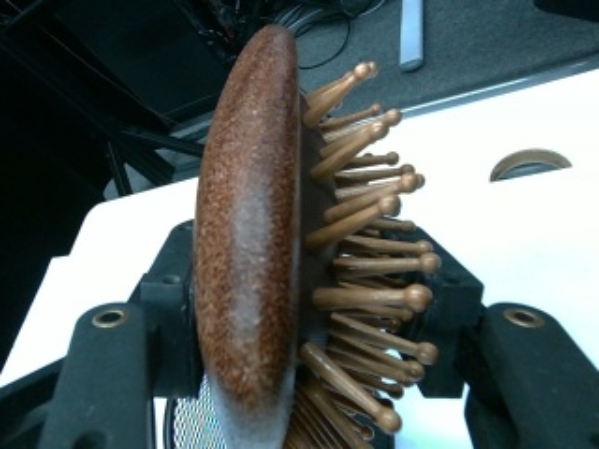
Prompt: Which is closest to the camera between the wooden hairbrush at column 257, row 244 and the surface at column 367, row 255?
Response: The wooden hairbrush at column 257, row 244

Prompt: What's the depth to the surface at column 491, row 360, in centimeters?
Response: 7.0cm

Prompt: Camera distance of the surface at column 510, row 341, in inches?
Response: 2.7in

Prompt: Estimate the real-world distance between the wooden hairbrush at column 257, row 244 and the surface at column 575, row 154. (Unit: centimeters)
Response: 31.3cm

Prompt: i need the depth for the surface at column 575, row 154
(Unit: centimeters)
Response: 29.8cm

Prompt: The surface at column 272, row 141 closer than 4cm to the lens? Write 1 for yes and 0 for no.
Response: 0

